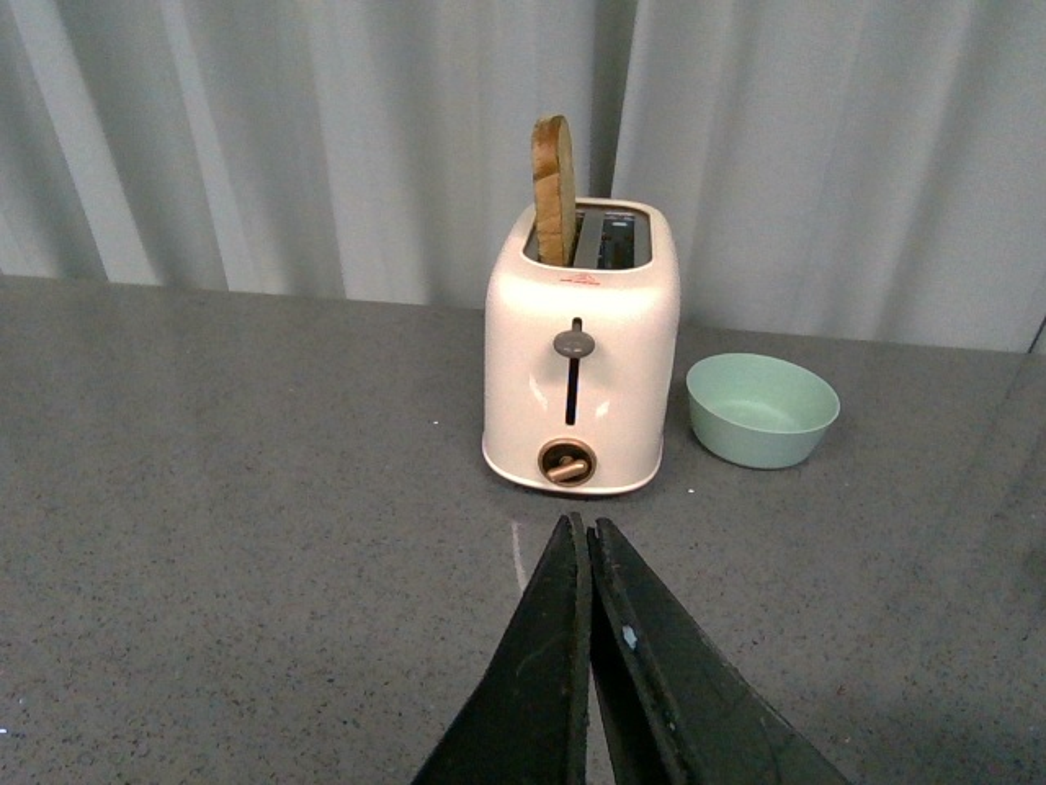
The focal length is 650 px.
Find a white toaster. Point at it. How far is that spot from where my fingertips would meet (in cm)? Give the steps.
Where the fingertips would meet: pixel (579, 539), depth ≈ 10.2 cm
White toaster: pixel (579, 352), depth ≈ 36.8 cm
Forward = object depth - fingertip depth = 36.8 - 10.2 = 26.6 cm
Right of the fingertips ≈ 2.3 cm
Down from the fingertips ≈ -4.9 cm
Straight-line distance = √(forward² + right² + down²) = √(26.6² + 2.3² + (-4.9)²) = 27.1 cm
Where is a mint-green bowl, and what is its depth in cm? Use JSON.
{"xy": [760, 409], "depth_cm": 57.8}
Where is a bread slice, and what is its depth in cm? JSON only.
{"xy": [549, 139], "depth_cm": 43.1}
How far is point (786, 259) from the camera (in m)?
0.69
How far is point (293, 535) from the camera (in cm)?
44.1
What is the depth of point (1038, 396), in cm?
61.2
